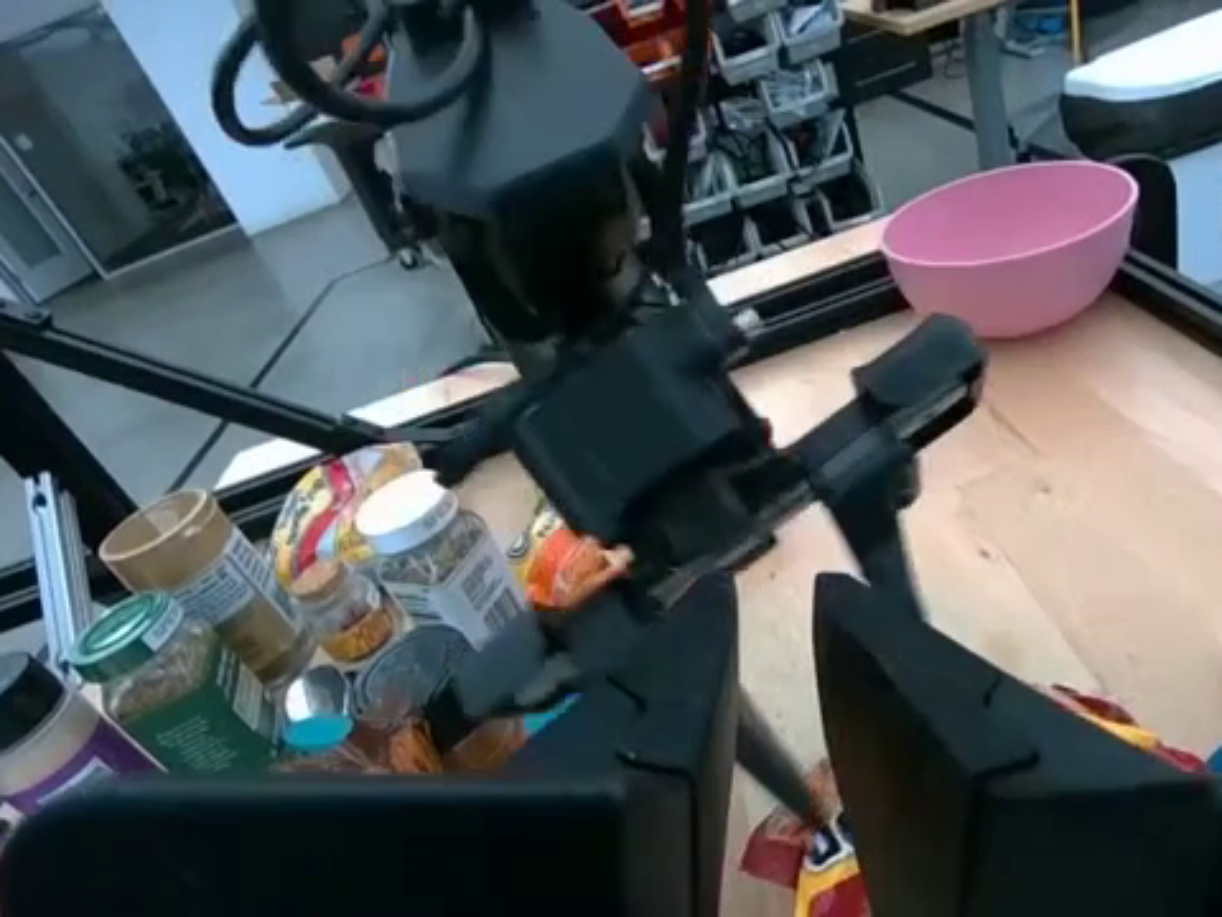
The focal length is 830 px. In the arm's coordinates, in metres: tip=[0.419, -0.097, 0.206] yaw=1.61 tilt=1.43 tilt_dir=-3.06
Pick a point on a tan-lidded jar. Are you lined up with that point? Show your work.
Tan-lidded jar: pixel (174, 551)
Spot straight below the gripper: below the picture
Gap right in the picture ~ -0.314 m
Gap up in the picture ~ 0.258 m
Picture right, in the arm's axes = (cos(yaw), sin(yaw)) = (cos(1.61), sin(1.61)) = (-0.039, 0.999)
Picture up, in the arm's axes = (-sin(yaw), cos(yaw)) = (-0.999, -0.039)
Move = gap right * picture right + gap up * picture up = -0.314 * (-0.039, 0.999) + 0.258 * (-0.999, -0.039) = (-0.245, -0.324) m
New position = tip + move = (0.419, -0.097) + (-0.245, -0.324) = (0.174, -0.421) m
Length of the move = sqrt((-0.245)**2 + (-0.324)**2) = 0.406 m
Lined up (within 0.02 m)? 0.406 >= 0.02, so no
